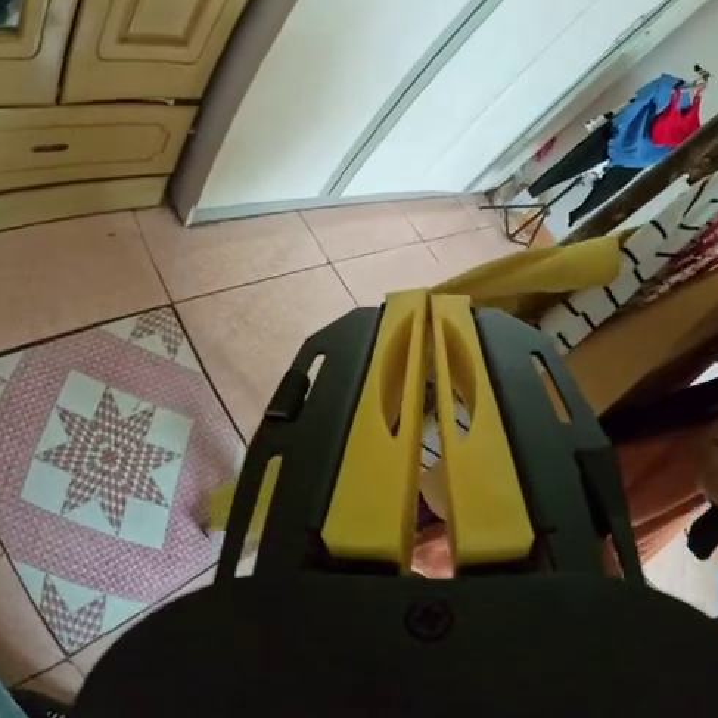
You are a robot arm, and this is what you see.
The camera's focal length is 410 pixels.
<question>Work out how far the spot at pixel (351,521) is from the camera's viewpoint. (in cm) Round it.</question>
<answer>The spot at pixel (351,521) sits 7 centimetres from the camera.</answer>
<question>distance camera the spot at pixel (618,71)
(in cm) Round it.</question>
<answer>In camera coordinates, the spot at pixel (618,71) has a depth of 145 centimetres.</answer>
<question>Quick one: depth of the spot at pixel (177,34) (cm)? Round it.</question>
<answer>The estimated depth of the spot at pixel (177,34) from the camera is 59 centimetres.</answer>
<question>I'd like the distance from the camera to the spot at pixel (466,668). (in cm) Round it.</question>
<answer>The depth at the spot at pixel (466,668) is 4 centimetres.</answer>
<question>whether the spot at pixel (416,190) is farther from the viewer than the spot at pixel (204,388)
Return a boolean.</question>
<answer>True</answer>
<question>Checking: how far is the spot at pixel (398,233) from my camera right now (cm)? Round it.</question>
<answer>The camera is separated from the spot at pixel (398,233) by 162 centimetres.</answer>
